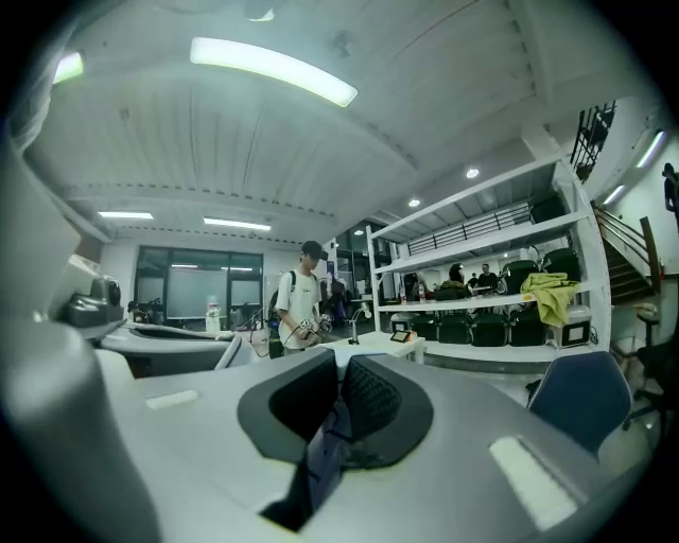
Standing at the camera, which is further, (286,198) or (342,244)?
(342,244)

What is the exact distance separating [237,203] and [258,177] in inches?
26.40

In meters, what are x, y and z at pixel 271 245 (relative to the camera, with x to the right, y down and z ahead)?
(-2.022, -0.678, 4.334)

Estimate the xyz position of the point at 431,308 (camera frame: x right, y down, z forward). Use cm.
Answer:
(72.7, 31.7, 118.2)

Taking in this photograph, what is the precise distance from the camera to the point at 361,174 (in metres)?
2.06

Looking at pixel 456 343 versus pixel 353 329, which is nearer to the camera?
pixel 353 329

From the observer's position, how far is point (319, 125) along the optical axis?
4.201 ft

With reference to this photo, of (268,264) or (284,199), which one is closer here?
(284,199)

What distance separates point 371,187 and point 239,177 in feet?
6.45

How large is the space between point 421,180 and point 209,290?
501.3cm

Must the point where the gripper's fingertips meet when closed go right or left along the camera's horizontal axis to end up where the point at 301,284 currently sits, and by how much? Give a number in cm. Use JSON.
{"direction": "left", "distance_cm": 33.7}

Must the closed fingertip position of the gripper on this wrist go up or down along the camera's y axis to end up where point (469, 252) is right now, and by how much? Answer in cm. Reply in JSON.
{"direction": "up", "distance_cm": 18.1}

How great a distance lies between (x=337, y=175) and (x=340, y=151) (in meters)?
0.43

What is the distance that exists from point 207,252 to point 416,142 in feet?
16.63

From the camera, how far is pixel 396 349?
0.99 m

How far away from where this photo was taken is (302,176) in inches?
79.50

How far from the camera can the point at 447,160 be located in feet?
4.84

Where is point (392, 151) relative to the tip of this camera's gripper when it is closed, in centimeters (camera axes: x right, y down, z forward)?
(55.0, -133.1, 135.1)

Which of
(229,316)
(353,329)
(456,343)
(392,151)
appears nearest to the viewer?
(353,329)

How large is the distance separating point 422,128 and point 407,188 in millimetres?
815

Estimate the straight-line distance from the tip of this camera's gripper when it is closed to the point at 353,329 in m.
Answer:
0.88

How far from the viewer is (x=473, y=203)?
1081 mm

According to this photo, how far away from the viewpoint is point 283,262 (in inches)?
174.87

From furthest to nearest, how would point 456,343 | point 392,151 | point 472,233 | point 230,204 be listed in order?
point 472,233 > point 230,204 > point 392,151 > point 456,343

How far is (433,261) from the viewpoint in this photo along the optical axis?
129.9cm

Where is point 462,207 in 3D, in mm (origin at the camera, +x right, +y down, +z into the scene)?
(1064, -548, 1167)

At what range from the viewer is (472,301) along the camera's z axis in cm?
94.4
